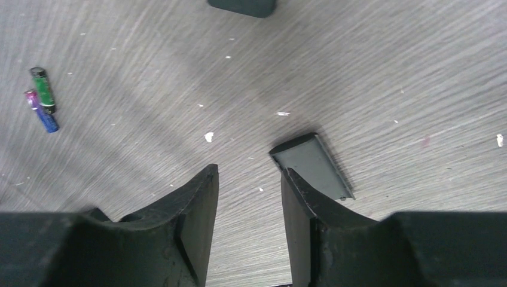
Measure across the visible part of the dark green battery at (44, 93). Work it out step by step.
Physical span ≈ 4.5 cm
Edges: (36, 67), (51, 113)
Apparent span = √((51 − 36)² + (113 − 67)²) = 48 px
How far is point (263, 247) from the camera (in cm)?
26.7
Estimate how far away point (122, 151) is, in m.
0.253
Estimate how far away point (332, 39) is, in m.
0.141
